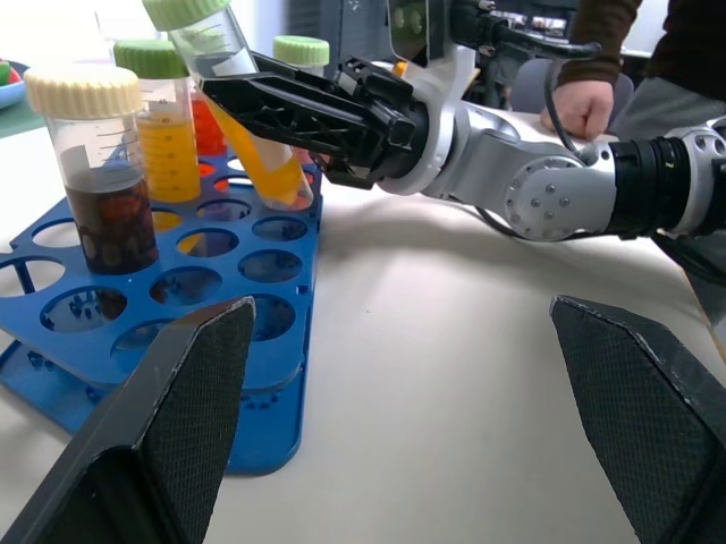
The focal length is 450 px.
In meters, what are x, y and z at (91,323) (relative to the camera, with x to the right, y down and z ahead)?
(-0.116, 0.022, 0.186)

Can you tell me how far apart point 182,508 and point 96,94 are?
14.6 cm

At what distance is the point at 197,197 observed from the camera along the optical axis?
26.2cm

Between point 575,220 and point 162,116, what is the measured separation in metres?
0.247

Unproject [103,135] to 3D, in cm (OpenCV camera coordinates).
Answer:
(-9.6, -5.1, 16.2)

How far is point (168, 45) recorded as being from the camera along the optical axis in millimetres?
217

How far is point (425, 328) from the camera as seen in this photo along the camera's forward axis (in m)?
0.251

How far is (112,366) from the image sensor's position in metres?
0.150

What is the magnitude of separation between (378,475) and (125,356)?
0.105 meters

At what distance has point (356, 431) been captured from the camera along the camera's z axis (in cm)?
19.0

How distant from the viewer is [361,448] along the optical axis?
0.184m

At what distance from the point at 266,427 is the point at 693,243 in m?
0.308

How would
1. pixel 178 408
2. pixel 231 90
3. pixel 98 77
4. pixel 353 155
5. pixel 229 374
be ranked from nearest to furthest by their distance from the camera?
pixel 178 408 → pixel 229 374 → pixel 98 77 → pixel 231 90 → pixel 353 155

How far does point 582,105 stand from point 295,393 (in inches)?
28.95

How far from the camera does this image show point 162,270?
0.649 feet

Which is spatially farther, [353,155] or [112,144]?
[353,155]

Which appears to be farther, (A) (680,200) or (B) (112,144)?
(A) (680,200)

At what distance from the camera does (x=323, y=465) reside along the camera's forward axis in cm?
17.5

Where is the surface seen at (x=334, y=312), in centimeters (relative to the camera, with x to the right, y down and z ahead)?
(-1.8, 2.3, 25.4)

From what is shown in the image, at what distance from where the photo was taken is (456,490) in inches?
6.81

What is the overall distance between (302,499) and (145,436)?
0.123 meters

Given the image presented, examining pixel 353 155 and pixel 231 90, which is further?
pixel 353 155

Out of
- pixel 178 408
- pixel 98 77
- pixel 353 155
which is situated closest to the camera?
pixel 178 408
